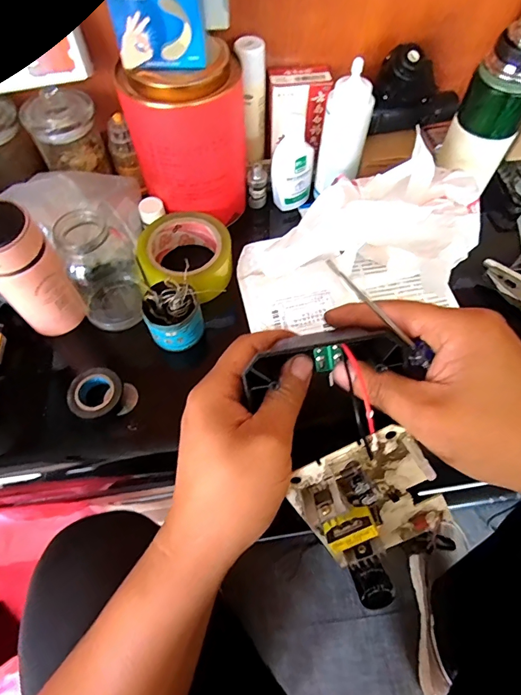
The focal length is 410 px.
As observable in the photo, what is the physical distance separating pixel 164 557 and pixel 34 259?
0.295m

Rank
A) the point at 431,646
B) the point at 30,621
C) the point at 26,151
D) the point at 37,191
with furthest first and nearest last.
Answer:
the point at 431,646
the point at 26,151
the point at 37,191
the point at 30,621

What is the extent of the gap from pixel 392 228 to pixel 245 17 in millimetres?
294

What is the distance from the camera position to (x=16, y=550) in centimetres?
50.5

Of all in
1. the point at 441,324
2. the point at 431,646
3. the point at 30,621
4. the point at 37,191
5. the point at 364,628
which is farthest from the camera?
the point at 364,628

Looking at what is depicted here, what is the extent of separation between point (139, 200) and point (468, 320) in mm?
416

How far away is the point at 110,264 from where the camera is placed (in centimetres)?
39.4

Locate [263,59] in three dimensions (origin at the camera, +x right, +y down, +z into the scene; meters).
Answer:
(0.004, -0.319, 0.450)

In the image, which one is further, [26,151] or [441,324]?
[26,151]

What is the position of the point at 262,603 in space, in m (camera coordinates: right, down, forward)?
(0.004, 0.424, 0.680)

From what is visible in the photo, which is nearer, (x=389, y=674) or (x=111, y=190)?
(x=111, y=190)

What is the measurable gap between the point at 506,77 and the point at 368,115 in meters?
0.135

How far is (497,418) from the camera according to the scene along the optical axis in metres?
0.193

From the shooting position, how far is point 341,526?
237 millimetres

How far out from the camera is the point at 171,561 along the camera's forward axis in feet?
0.700

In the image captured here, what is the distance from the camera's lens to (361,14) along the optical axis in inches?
17.96

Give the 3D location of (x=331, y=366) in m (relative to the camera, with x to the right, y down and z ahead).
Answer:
(0.045, 0.012, 0.256)

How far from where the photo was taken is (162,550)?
21.5 centimetres

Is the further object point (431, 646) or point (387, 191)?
point (431, 646)

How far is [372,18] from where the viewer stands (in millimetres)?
460

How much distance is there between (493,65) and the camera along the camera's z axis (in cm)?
37.7

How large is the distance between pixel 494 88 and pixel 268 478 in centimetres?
41.5

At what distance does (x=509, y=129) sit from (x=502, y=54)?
67 millimetres
